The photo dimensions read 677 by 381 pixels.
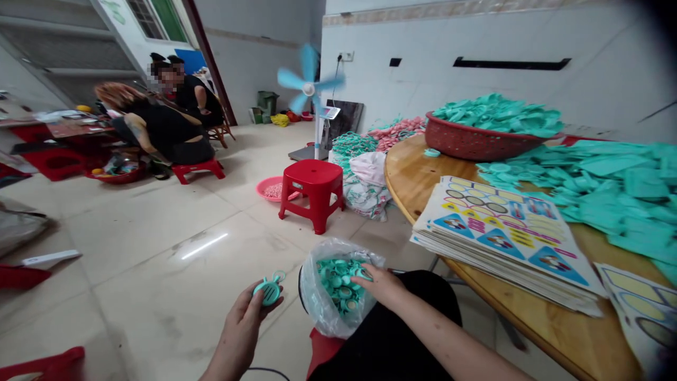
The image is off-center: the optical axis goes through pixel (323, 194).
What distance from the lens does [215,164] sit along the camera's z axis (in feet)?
5.142

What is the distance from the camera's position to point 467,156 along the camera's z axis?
1.823 feet

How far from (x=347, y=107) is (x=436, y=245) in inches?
78.45

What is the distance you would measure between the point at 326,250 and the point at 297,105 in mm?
1187

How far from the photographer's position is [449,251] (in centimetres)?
26.2

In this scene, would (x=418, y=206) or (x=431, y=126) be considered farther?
(x=431, y=126)

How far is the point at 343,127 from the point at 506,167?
5.586ft

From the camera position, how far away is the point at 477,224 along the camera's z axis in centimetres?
28.7

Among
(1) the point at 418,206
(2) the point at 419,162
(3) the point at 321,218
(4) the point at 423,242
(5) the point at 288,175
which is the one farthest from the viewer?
(3) the point at 321,218

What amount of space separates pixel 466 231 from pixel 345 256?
19.87 inches

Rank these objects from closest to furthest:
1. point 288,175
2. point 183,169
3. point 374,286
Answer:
point 374,286 → point 288,175 → point 183,169

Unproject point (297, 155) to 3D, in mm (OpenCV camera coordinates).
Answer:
(-312, -636, 2012)

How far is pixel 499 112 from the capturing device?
48.5cm

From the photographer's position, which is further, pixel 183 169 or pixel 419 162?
pixel 183 169

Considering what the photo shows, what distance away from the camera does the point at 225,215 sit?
1.231 metres

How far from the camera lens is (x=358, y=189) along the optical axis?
1212mm

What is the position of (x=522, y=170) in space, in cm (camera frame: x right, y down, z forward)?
(60.5, -10.0, 50.2)

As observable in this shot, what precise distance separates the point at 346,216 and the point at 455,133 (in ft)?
3.066

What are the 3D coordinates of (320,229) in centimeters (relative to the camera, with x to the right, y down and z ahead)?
(-1.7, 30.1, 108.2)

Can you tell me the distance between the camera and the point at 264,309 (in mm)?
296

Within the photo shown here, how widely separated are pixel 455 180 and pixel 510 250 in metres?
0.235

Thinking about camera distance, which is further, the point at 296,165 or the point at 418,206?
the point at 296,165

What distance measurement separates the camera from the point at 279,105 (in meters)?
3.478
